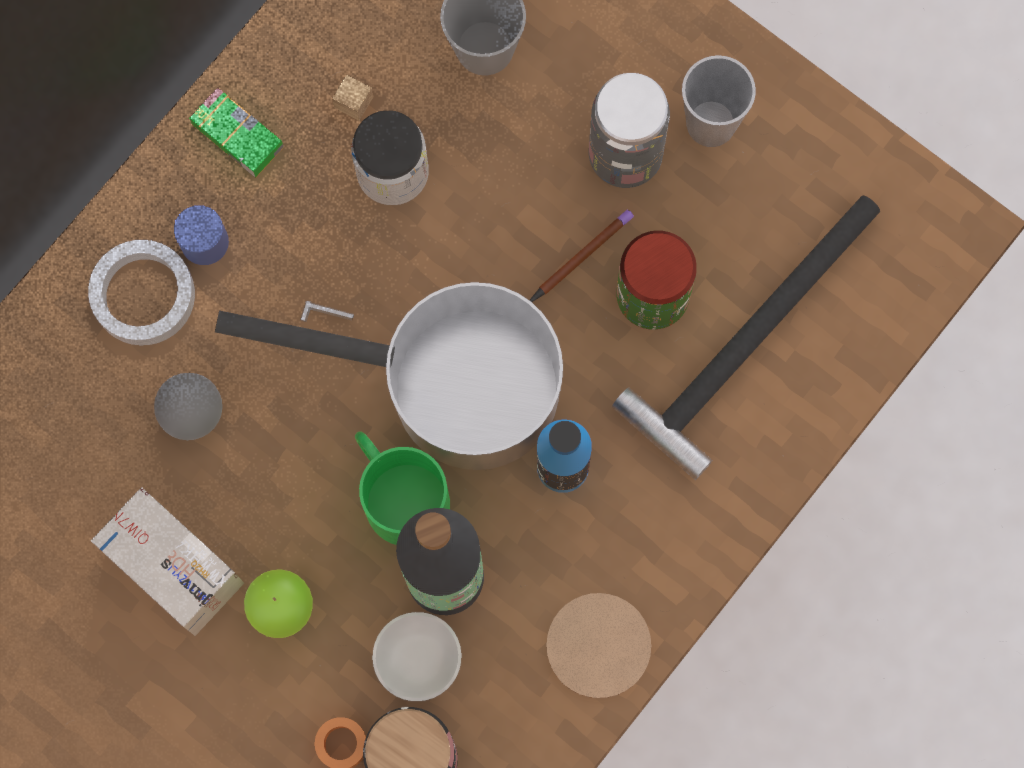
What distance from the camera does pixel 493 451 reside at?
7.369 ft

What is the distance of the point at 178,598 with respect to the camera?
2234mm

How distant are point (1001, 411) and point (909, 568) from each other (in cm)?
23.9

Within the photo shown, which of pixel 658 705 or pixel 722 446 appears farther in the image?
pixel 658 705

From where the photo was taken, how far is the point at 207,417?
2298mm

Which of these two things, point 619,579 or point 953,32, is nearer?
point 619,579

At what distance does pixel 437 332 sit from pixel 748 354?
312mm

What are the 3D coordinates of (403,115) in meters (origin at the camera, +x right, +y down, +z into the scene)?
(-0.107, -0.264, 2.317)

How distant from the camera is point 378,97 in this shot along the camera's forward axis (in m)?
2.423

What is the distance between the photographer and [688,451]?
2314mm

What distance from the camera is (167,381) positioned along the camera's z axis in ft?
7.574

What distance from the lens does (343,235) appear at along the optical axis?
239.2 cm

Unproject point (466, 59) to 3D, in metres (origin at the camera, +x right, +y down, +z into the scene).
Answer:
(-0.046, -0.327, 2.370)

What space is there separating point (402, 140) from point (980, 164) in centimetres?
107.8

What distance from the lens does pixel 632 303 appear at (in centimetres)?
229.7

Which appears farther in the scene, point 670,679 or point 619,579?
point 670,679

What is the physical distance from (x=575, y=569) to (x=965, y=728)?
84.8 centimetres
